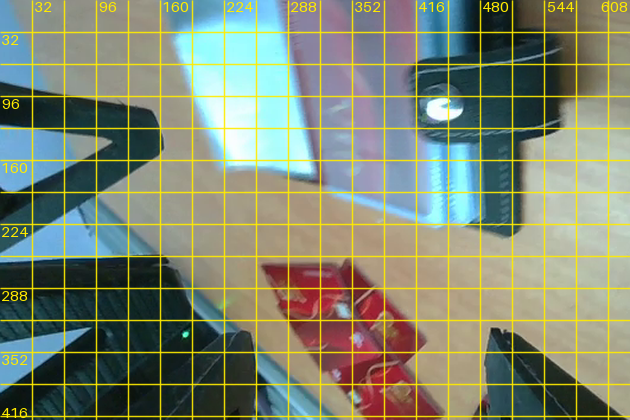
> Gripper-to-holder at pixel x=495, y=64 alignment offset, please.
2.7 centimetres right and 5.3 centimetres up
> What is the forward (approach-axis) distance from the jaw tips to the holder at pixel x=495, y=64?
3.3 centimetres
